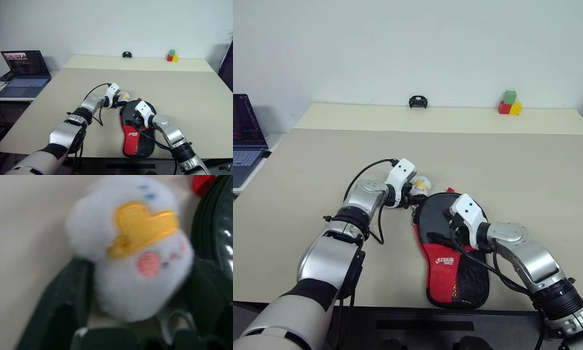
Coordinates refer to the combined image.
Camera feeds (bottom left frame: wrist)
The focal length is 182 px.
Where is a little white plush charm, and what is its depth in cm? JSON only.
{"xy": [129, 245], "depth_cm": 7.5}
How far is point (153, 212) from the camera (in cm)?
7.9
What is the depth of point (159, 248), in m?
0.076
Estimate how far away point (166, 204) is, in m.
0.084
